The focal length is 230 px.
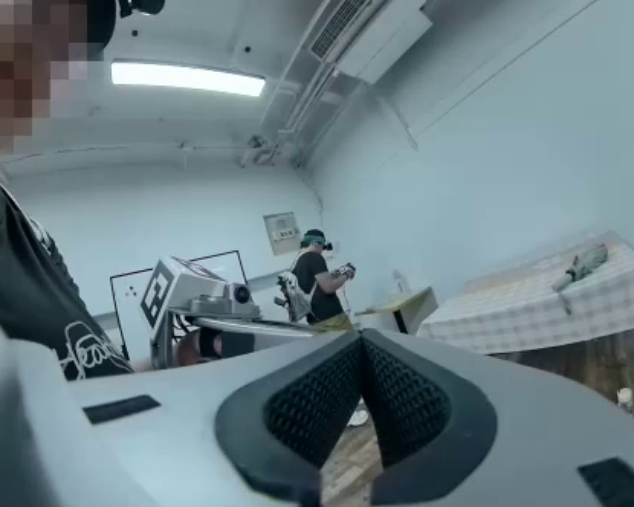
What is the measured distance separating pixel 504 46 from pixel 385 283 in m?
2.73

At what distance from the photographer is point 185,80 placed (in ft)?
4.65

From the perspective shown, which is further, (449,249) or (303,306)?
(303,306)

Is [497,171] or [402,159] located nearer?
[497,171]

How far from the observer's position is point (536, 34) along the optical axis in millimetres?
743

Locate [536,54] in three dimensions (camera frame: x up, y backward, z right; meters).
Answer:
(1.454, -0.819, 1.579)

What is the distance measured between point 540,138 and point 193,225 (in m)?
3.49

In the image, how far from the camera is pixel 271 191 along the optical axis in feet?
10.60

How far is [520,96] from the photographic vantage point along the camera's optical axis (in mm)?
1061

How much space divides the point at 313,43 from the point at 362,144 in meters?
1.29

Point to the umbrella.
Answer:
(581, 268)

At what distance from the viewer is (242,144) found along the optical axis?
8.886ft

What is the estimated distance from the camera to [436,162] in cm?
183.6

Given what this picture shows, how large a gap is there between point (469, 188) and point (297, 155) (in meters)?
2.63

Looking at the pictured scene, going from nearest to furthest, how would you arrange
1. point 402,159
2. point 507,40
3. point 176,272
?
point 176,272 < point 507,40 < point 402,159

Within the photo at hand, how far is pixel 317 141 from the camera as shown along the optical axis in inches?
122.57

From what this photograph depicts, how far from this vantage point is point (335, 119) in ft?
9.07

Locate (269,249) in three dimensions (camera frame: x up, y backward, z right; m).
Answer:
(0.043, -2.993, -0.607)
